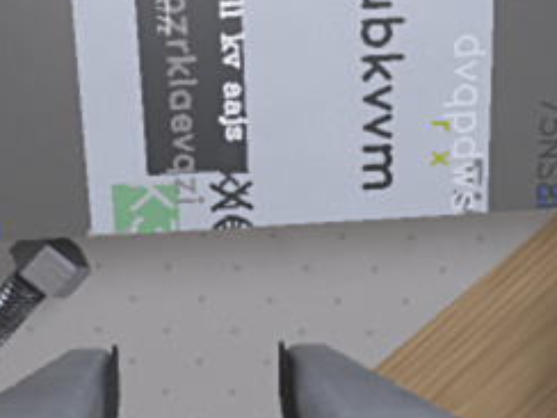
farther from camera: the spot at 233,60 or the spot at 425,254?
The spot at 425,254

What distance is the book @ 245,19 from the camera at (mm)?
233 mm

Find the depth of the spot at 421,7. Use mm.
236 mm

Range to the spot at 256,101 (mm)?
238 mm

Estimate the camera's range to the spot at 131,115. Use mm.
236 mm

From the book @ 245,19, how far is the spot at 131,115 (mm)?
31 mm

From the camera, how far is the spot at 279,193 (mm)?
245 mm

